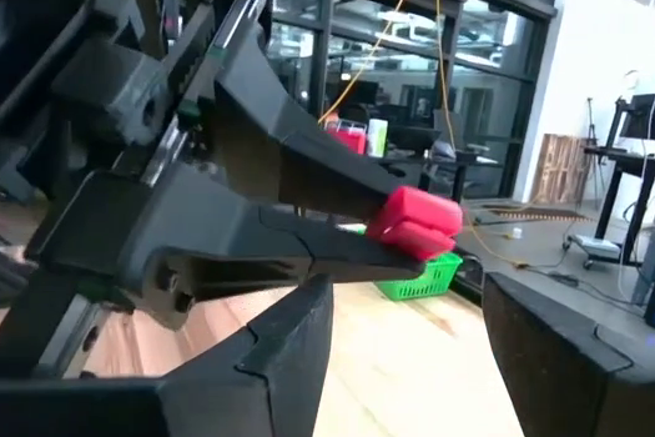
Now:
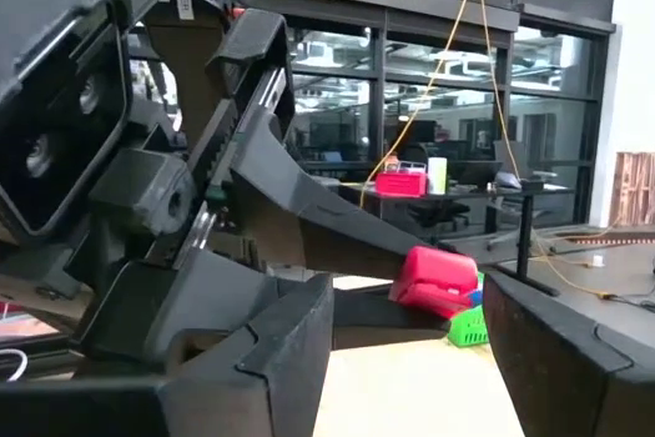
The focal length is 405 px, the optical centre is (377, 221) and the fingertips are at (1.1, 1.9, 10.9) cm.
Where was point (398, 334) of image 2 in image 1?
[374, 272]
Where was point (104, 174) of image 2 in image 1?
[67, 64]
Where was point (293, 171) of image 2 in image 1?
[279, 95]
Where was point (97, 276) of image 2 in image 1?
[54, 183]
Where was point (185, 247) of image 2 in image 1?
[152, 164]
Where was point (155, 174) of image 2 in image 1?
[130, 73]
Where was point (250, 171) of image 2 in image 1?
[234, 87]
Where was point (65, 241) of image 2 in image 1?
[18, 136]
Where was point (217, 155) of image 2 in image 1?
[191, 68]
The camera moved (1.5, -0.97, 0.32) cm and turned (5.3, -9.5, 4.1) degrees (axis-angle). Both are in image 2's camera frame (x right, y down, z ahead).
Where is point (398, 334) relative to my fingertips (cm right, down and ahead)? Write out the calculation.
Same point in image 1: (374, 272)
Lens distortion: small
With the camera's turn undone = (374, 272) rotated by (-5.3, 9.5, -4.1) degrees = (447, 309)
Shift in x = 447 - 398 = 49 px
Pixels from centre = 447 - 377 = 70 px
Depth = (focal length * move right - pixels from centre * move ahead) / shift = (405 * 1.5 - 70 * 0.32) / 49 = (607.5 - 22.4) / 49 = 585.1 / 49 = 11.9 cm
Right of the camera = (x - centre x) * depth / focal length = (398 - 377) * 11.9 / 405 = 0.6 cm
Down from the camera = (y - centre y) * depth / focal length = (334 - 221) * 11.9 / 405 = 3.3 cm
From the fingertips = (right, down, depth) - fingertips = (0.6, 3.3, 11.9) - (1.1, 1.9, 10.9) = (-0.5, 1.4, 1.0) cm
Is that point where the fingertips would close? maybe
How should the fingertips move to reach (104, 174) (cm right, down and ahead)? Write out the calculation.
Same point in image 1: (67, 64)
Lens distortion: small
With the camera's turn undone = (67, 64) rotated by (-5.3, 9.5, -4.1) degrees = (161, 136)
Shift in x = 161 - 104 = 57 px
Pixels from centre = 161 - 377 = -216 px
Depth = (focal length * move right - pixels from centre * move ahead) / shift = (405 * 1.5 - (-216) * 0.32) / 57 = (607.5 - (-69.12)) / 57 = 676.62 / 57 = 11.9 cm
Right of the camera = (x - centre x) * depth / focal length = (104 - 377) * 11.9 / 405 = -8.0 cm
Down from the camera = (y - centre y) * depth / focal length = (174 - 221) * 11.9 / 405 = -1.4 cm
From the fingertips = (right, down, depth) - fingertips = (-8.0, -1.4, 11.9) - (1.1, 1.9, 10.9) = (-9.1, -3.3, 1.0) cm
Is that point where the fingertips would close? no
